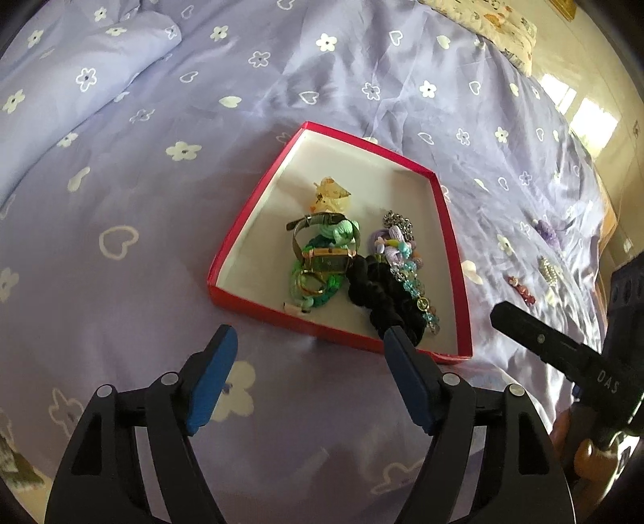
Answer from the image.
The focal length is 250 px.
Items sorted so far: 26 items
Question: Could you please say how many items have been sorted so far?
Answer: 26 items

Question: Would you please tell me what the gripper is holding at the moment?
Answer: The gripper isn't holding anything; its jaws are open and empty.

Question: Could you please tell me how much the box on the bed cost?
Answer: The photo can't show that.

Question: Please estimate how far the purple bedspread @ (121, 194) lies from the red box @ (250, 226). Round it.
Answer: About 0.14 meters

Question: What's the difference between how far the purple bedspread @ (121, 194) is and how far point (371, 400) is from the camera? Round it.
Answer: About 0.05 meters

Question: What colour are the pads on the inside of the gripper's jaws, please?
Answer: The pads are blue.

